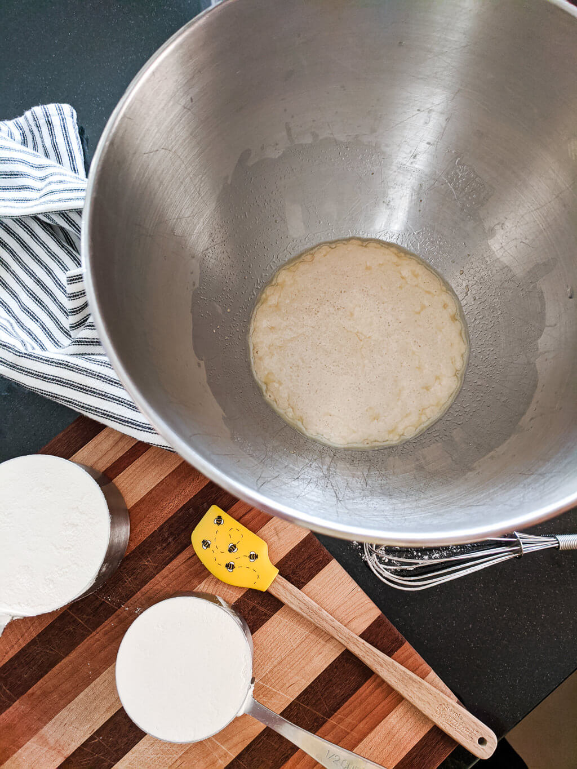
The bubbly yeast mixture has a depth from the camera of 0.421 m.
The white flour in measuring cup near (183, 670) has a depth from the camera of 0.386 m.
The yellow silicone spatula has a depth from the camera of 0.398 m.
The wooden spatula handle near (395, 674) has a depth from the camera of 0.394 m.
Size-wise, of the yellow silicone spatula and the wooden spatula handle near (395, 674), the bigger one is the yellow silicone spatula.
The physical width of the white flour in measuring cup near (183, 670) comes out to 0.070 m.
The bubbly yeast mixture measures 0.118 m across.
